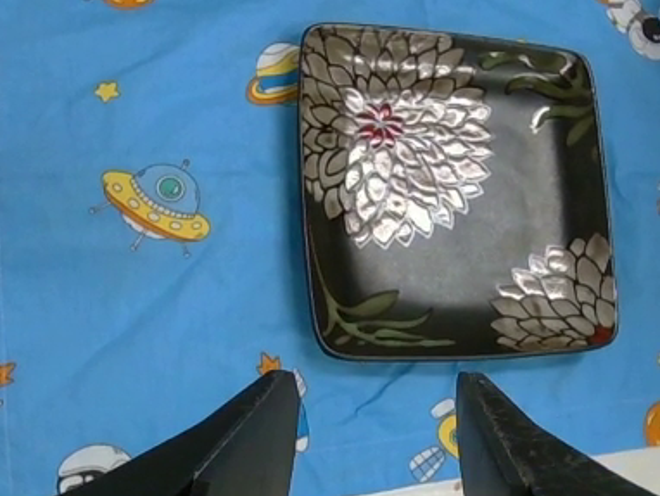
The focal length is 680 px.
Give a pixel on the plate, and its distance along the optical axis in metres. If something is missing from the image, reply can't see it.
(x=446, y=215), 0.402 m

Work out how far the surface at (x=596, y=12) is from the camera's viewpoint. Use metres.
0.467 m

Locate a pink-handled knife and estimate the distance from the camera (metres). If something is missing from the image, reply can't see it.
can't see it

